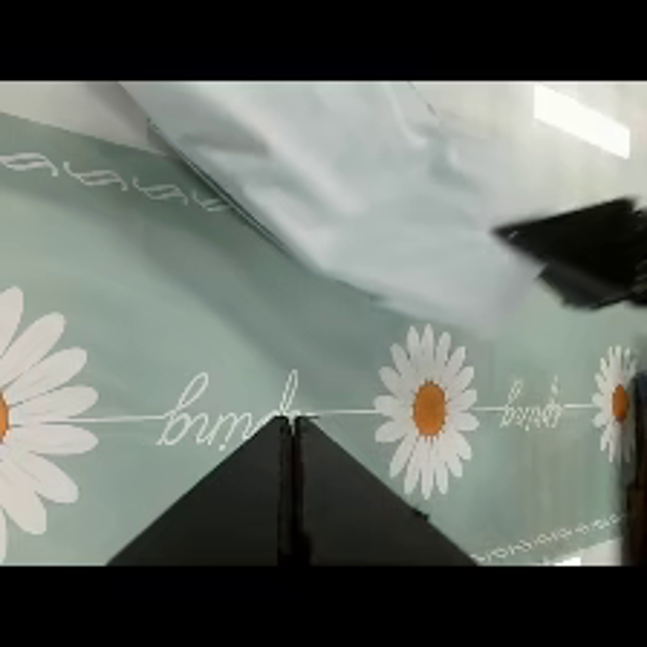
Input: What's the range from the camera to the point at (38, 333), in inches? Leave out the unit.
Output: 12.1
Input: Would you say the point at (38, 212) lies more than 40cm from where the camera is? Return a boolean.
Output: false
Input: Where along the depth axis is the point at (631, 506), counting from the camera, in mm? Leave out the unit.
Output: 720
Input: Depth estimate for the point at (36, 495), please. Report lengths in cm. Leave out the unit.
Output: 30.3
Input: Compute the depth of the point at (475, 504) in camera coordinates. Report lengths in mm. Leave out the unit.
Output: 530
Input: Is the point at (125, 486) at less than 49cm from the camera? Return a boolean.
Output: true
